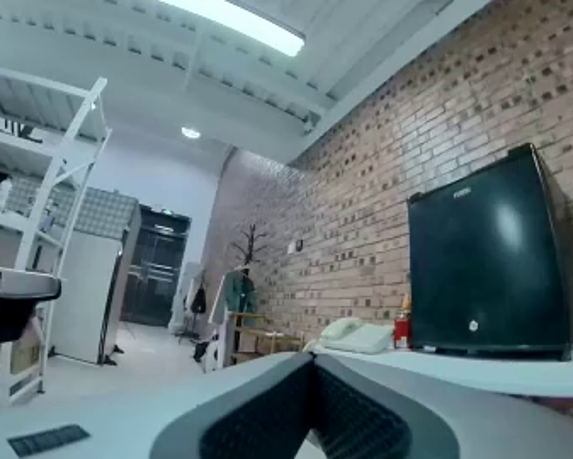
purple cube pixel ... Purple cube not visible.
pixel of the telephone ... 354,337
estimated 3D distance, pixel 181,271 to pixel 463,311 ... 6.8 m.
